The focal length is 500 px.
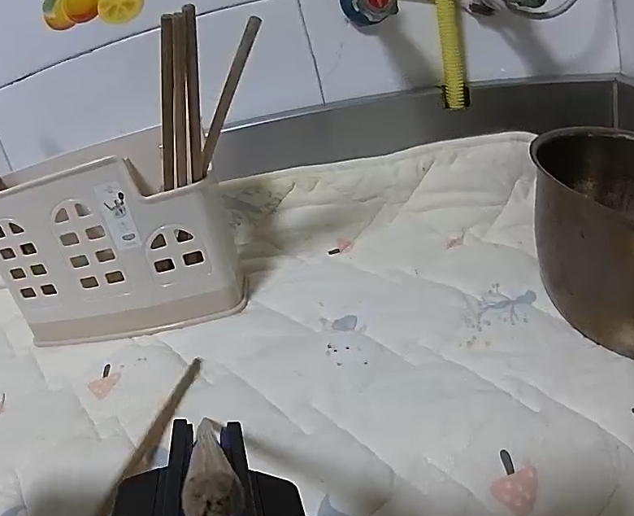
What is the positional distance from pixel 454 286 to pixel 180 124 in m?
0.22

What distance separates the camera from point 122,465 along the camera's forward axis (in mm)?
251

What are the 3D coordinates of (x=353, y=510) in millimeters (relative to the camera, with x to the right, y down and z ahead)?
(21, 114, 210)

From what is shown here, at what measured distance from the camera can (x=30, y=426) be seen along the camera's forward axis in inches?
11.37

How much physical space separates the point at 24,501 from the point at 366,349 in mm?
231

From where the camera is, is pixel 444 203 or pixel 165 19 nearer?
pixel 165 19

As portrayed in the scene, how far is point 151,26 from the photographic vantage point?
1.343 feet

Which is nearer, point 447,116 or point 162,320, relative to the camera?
point 162,320

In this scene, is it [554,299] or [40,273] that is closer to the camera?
[554,299]

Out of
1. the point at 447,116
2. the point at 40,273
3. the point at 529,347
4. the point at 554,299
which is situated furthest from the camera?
the point at 447,116

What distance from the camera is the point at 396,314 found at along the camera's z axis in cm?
34.3

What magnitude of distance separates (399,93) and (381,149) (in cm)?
5.6

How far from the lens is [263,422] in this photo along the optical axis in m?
0.27

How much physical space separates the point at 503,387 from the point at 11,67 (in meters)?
0.51

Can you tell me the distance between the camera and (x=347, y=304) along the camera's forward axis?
36.4 cm

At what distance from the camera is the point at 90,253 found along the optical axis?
0.34 metres

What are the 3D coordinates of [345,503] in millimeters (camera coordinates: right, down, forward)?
(17, 113, 215)

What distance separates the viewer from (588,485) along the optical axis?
19.6cm

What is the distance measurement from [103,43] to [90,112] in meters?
0.07

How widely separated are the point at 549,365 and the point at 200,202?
251mm

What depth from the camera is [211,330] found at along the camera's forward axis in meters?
0.36

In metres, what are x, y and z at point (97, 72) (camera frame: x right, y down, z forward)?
(-0.199, -0.184, 0.424)

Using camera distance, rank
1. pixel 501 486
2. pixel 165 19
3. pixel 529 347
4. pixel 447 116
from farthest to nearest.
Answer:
pixel 447 116
pixel 529 347
pixel 165 19
pixel 501 486
